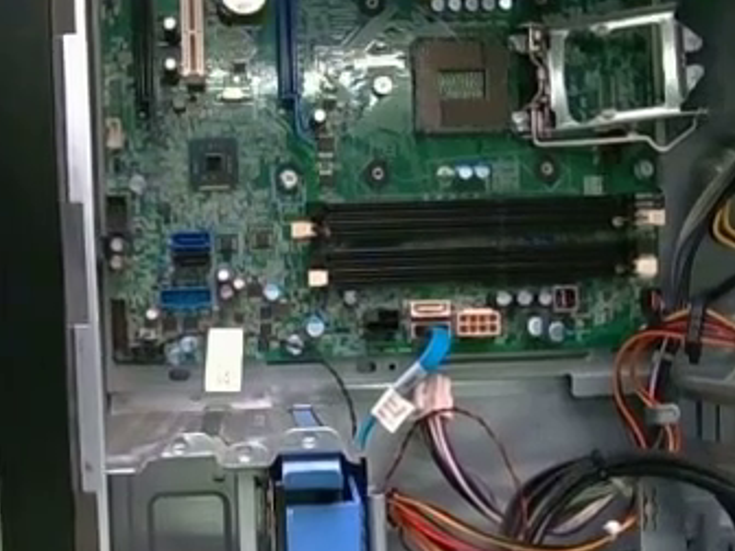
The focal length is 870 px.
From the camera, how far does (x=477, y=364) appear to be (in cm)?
39.8

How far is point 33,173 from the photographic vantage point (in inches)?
8.44

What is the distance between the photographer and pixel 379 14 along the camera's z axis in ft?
1.27

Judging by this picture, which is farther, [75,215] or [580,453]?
[580,453]

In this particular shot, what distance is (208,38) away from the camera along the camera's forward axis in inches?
14.81

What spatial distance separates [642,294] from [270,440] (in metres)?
0.21

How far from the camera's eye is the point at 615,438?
0.41 m

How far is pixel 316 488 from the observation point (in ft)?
0.79

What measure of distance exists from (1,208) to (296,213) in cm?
17.8

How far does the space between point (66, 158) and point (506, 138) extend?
0.22 metres

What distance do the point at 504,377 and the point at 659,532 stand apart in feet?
0.30

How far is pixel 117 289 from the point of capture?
1.205ft

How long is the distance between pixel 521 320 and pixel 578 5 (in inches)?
5.52

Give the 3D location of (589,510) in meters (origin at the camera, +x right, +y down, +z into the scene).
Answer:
(0.096, 0.102, 0.381)

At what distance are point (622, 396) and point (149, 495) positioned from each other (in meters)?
0.21

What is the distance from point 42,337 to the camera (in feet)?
0.70

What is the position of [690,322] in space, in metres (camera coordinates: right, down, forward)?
(0.129, 0.020, 0.364)

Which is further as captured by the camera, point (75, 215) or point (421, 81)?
point (421, 81)

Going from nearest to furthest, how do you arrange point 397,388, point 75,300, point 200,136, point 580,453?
point 75,300
point 397,388
point 200,136
point 580,453

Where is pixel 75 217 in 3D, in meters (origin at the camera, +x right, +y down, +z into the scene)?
(-0.076, -0.015, 0.221)

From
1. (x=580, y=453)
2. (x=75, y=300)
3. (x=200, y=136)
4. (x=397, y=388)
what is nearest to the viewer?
(x=75, y=300)

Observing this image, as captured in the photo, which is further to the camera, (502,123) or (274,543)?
(502,123)

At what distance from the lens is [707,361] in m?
0.36
